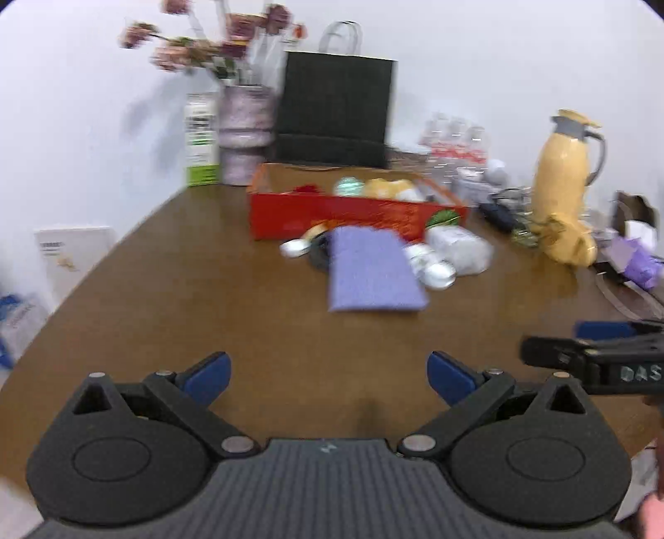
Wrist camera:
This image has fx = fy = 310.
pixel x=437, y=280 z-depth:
362mm
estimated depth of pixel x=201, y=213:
528mm
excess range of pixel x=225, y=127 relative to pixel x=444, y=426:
552mm
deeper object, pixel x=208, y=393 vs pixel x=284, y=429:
pixel x=284, y=429
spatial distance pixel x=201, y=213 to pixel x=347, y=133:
364mm
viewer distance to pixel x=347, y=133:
647mm
